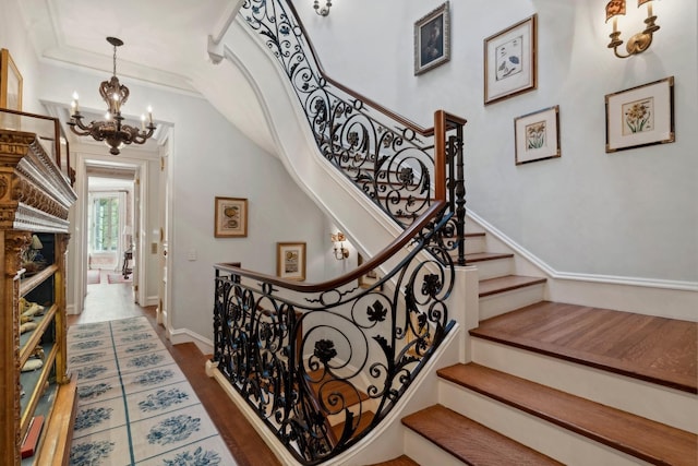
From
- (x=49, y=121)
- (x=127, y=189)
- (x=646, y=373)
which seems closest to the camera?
(x=646, y=373)

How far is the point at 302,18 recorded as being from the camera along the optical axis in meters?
4.68

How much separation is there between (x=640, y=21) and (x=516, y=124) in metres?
0.99

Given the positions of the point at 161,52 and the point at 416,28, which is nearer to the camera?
the point at 161,52

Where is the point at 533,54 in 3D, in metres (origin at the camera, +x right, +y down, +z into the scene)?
(1.64, -1.58, 2.82)

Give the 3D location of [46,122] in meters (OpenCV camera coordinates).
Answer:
(-1.82, -0.66, 1.91)

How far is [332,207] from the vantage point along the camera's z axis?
2857 mm

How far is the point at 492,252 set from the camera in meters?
3.03

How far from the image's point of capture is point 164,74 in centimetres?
357

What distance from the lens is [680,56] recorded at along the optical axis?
81.2 inches

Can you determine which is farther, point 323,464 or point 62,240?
point 62,240

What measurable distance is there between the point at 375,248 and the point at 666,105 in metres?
2.16

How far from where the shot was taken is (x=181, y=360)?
3.17 meters

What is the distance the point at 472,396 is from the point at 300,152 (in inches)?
100

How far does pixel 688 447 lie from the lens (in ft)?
3.54

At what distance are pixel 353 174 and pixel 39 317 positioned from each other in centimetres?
243

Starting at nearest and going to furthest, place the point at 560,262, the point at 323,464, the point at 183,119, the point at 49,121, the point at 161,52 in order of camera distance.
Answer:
the point at 323,464 → the point at 49,121 → the point at 560,262 → the point at 161,52 → the point at 183,119

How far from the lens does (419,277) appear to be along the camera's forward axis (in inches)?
86.3

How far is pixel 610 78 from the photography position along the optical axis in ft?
7.75

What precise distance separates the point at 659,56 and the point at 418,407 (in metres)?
2.76

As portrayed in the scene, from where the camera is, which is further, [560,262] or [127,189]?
[127,189]

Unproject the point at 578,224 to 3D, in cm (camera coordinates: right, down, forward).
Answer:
(183, -7, 253)

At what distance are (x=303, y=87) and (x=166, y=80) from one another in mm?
1678
